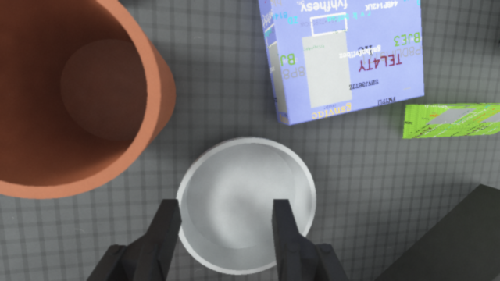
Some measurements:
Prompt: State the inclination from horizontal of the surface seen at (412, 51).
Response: ~0°

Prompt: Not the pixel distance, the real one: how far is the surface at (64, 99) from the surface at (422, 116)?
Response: ~26 centimeters

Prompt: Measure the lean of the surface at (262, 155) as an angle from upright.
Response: ~90°

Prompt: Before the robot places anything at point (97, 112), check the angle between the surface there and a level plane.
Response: ~0°

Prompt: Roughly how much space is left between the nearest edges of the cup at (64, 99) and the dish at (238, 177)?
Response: ~3 centimeters

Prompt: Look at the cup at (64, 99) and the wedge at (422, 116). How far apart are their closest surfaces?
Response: ~19 centimeters

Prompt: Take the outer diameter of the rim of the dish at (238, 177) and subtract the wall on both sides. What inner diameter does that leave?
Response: ~9 centimeters

